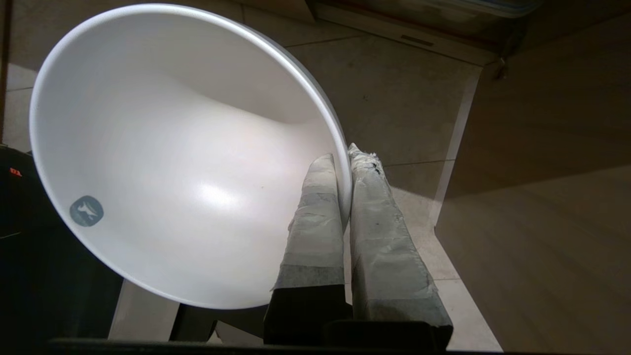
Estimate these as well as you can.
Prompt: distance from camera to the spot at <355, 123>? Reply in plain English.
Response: From the lens, the spot at <355, 123> is about 89.7 centimeters away.

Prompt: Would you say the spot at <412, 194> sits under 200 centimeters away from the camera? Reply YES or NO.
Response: YES

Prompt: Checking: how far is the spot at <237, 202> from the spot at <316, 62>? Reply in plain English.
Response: A string stretched from the spot at <237, 202> to the spot at <316, 62> would measure 80.8 centimeters.

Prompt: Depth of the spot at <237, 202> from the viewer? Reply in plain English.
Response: Relative to the camera, the spot at <237, 202> sits at a depth of 13.4 centimeters.

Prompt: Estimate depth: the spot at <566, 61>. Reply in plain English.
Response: The camera sees the spot at <566, 61> at a depth of 44.8 centimeters.

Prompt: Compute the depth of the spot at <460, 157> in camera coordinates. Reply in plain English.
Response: The range from the camera to the spot at <460, 157> is 79.4 centimeters.

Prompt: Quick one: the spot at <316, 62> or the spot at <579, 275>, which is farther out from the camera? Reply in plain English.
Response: Of the spot at <579, 275> and the spot at <316, 62>, the one farther from the camera is the spot at <316, 62>.

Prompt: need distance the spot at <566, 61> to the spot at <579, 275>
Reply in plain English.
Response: The spot at <566, 61> and the spot at <579, 275> are 30.1 centimeters apart.

